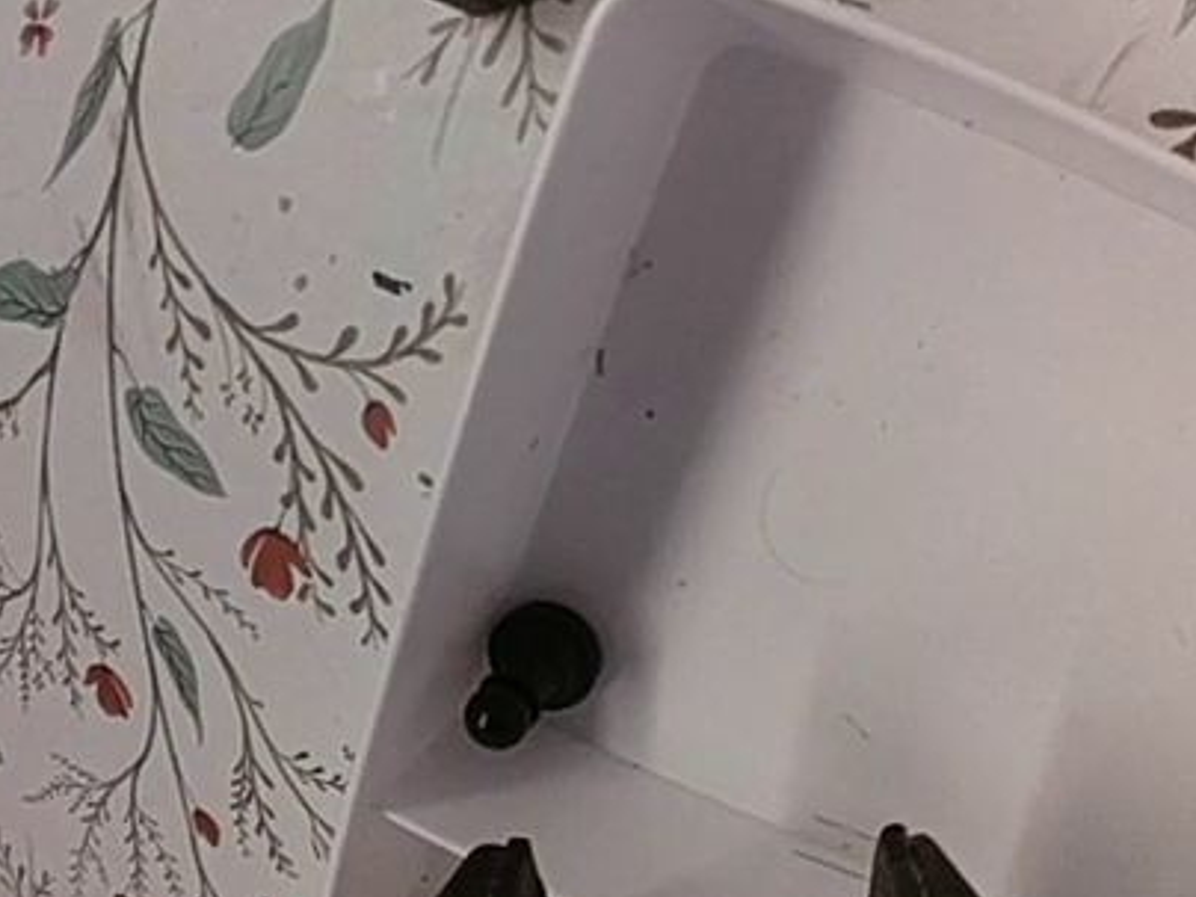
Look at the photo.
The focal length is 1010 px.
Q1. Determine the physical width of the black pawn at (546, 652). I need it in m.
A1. 0.014

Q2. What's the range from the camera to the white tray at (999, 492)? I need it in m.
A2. 0.122

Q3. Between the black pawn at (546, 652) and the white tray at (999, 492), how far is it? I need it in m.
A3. 0.063

